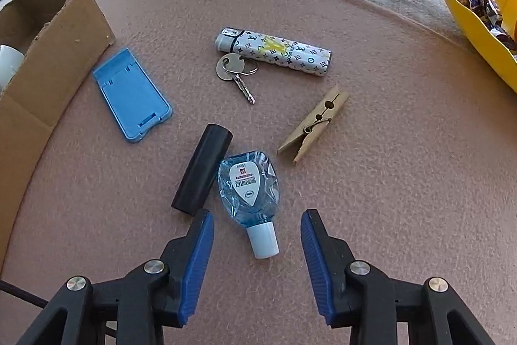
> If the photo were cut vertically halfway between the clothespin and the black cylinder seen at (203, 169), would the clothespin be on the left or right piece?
right
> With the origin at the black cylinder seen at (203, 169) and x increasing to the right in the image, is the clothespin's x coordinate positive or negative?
positive
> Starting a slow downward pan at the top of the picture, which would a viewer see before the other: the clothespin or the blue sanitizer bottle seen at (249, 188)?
the clothespin
